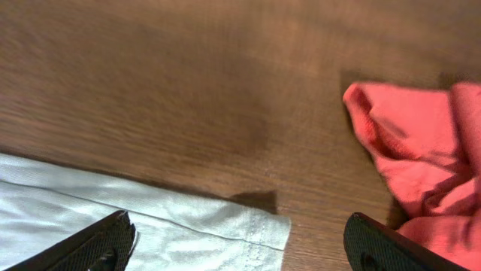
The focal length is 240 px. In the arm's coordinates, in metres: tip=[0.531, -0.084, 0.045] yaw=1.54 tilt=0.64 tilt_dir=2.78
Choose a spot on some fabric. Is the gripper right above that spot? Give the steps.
Fabric: pixel (203, 233)
Where the gripper would land: (218, 208)
Error right in the picture ≈ -0.009 m
Error up in the picture ≈ -0.014 m
Picture right, in the arm's axes = (cos(yaw), sin(yaw)) = (cos(1.54), sin(1.54)) = (0.031, 1.000)
Picture up, in the arm's axes = (-sin(yaw), cos(yaw)) = (-1.000, 0.031)
Move = error right × picture right + error up × picture up = -0.009 × (0.031, 1.000) + (-0.014) × (-1.000, 0.031) = (0.014, -0.009) m
Target = tip + move = (0.531, -0.084) + (0.014, -0.009) = (0.545, -0.093) m
Distance to move = √(0.014² + (-0.009)²) = 0.017 m
Lined up (within 0.02 m)? 0.017 < 0.02, so yes
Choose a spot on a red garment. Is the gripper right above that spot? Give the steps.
Red garment: pixel (416, 124)
Where the gripper would land: (218, 208)
Error right in the picture ≈ 0.141 m
Error up in the picture ≈ 0.056 m
Picture right, in the arm's axes = (cos(yaw), sin(yaw)) = (cos(1.54), sin(1.54)) = (0.031, 1.000)
Picture up, in the arm's axes = (-sin(yaw), cos(yaw)) = (-1.000, 0.031)
Move = error right × picture right + error up × picture up = 0.141 × (0.031, 1.000) + 0.056 × (-1.000, 0.031) = (-0.052, 0.143) m
Target = tip + move = (0.531, -0.084) + (-0.052, 0.143) = (0.479, 0.059) m
Distance to move = √((-0.052)² + 0.143²) = 0.152 m
Lined up (within 0.02 m)? 0.152 ≥ 0.02, so no
